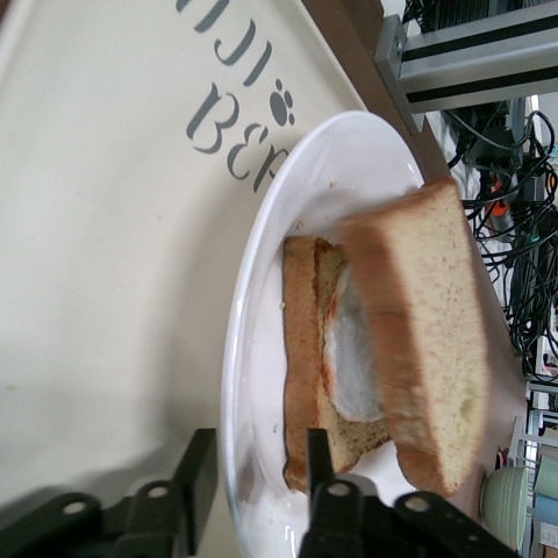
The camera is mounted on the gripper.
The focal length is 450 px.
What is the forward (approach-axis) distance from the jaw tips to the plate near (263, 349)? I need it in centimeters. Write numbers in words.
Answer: Three centimetres.
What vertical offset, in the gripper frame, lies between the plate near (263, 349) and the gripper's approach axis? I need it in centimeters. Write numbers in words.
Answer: Up: three centimetres.
